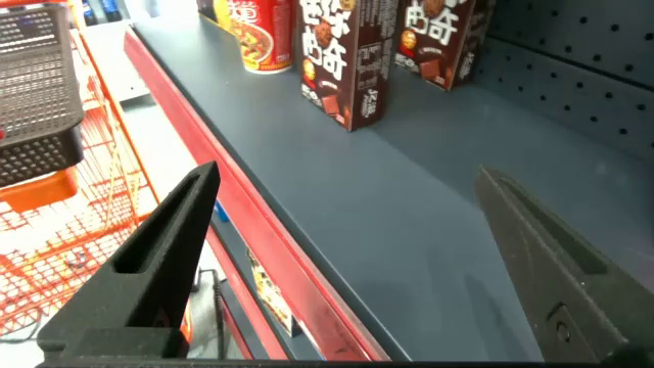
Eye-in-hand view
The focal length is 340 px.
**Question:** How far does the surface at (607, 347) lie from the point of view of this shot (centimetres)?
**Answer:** Its depth is about 6.5 centimetres.

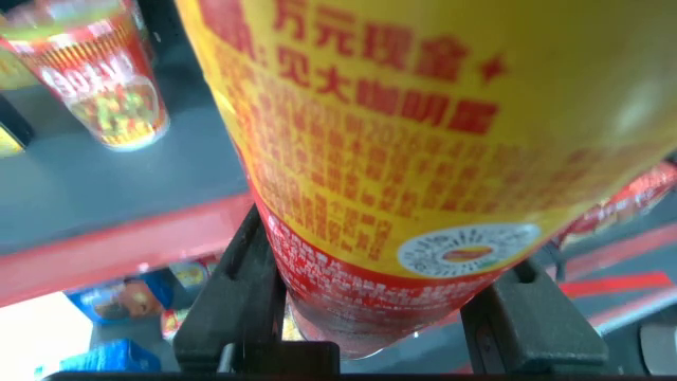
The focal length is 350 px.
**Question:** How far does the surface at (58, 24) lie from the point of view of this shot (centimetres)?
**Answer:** Its depth is about 24.5 centimetres.

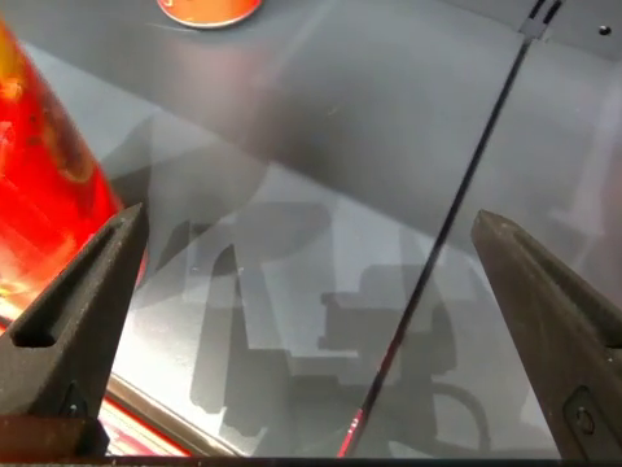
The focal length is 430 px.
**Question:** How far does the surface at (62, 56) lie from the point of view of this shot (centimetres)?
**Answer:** Its depth is about 24.2 centimetres.

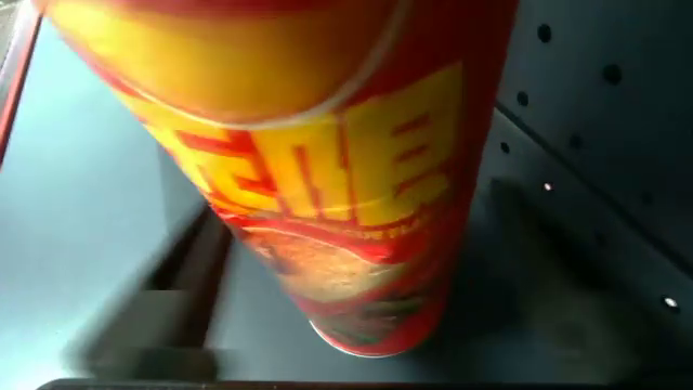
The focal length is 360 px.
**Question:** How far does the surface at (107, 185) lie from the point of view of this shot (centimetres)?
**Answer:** Its depth is about 23.6 centimetres.

